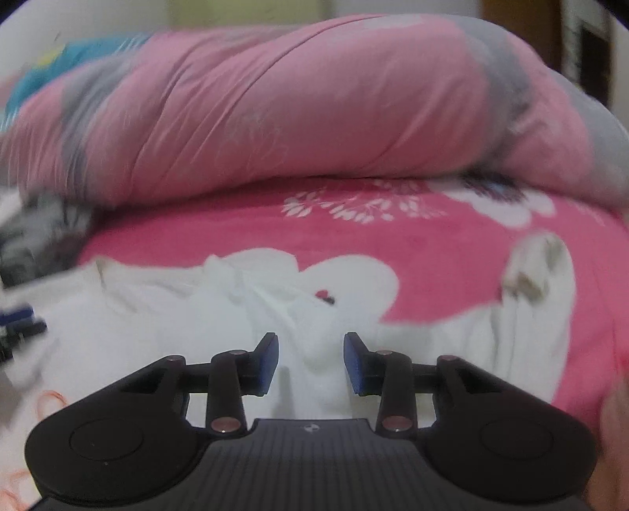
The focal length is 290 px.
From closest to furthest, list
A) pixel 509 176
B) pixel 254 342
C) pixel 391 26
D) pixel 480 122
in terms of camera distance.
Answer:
pixel 254 342 < pixel 391 26 < pixel 480 122 < pixel 509 176

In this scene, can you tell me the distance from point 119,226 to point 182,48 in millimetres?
270

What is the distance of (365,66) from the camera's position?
0.263m

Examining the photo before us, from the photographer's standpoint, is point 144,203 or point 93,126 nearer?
point 93,126

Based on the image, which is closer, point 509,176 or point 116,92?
point 116,92

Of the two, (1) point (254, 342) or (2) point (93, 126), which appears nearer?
(1) point (254, 342)

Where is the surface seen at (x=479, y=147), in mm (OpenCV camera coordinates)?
(233, -173, 340)

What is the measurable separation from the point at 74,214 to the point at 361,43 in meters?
0.473

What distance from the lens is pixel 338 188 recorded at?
368 millimetres

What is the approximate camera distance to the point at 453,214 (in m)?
0.324

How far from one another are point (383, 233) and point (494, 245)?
13.1 cm

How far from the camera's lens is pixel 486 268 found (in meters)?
0.258

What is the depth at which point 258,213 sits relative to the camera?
343 millimetres

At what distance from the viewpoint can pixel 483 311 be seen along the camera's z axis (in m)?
0.216

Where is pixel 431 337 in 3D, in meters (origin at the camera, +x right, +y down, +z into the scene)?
(0.083, 0.047, 0.193)

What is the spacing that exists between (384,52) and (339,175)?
0.578ft

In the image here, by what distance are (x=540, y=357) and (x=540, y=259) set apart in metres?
0.088

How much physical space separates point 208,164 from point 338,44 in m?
0.214

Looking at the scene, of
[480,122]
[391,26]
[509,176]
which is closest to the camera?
[391,26]

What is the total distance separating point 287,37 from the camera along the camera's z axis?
258 mm

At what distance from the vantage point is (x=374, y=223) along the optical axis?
0.314m

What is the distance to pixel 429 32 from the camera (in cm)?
25.2

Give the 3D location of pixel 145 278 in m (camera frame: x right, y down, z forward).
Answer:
(-0.174, 0.008, 0.268)
